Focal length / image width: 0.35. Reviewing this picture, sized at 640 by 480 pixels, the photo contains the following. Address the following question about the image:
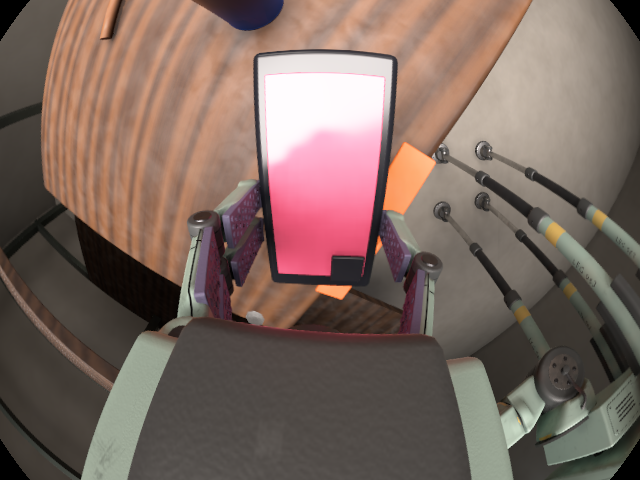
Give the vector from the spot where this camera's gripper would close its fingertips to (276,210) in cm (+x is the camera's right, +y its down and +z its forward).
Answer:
(-2.6, -1.0, -0.1)

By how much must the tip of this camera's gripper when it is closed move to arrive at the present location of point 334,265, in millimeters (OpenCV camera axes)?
(9, 24, 16)

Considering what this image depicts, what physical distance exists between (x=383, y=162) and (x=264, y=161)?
2.55 inches

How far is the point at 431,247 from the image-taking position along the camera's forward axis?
1.166m

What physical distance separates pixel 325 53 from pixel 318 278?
14.2 centimetres

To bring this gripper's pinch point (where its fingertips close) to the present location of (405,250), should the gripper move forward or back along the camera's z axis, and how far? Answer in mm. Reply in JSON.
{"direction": "back", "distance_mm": 29}

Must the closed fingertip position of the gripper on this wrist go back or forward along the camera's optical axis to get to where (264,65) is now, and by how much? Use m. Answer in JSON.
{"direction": "back", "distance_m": 0.045}

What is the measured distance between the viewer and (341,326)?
0.827 meters

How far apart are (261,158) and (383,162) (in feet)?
0.218

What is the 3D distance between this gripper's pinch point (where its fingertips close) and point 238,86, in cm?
20.7

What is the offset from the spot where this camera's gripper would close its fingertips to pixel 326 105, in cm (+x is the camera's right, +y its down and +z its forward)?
(0.3, -5.9, -3.4)

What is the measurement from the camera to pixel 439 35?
15.6 centimetres

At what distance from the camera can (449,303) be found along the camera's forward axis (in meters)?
1.419

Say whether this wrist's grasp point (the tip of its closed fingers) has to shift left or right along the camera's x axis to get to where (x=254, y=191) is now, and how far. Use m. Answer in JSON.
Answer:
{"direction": "left", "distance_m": 0.037}

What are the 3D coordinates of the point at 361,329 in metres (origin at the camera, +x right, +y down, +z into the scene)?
(0.163, 0.351, 0.834)

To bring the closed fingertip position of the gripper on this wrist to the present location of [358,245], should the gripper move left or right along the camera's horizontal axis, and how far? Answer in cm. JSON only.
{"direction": "right", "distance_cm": 2.4}

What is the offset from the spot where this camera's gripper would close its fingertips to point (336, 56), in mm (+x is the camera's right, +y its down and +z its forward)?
(8, -82, -48)

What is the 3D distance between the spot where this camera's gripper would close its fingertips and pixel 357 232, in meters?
0.023

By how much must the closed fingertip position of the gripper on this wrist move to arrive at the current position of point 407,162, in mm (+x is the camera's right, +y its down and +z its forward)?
(103, -84, 111)

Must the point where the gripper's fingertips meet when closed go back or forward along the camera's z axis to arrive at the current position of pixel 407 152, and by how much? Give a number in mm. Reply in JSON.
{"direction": "forward", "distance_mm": 104}
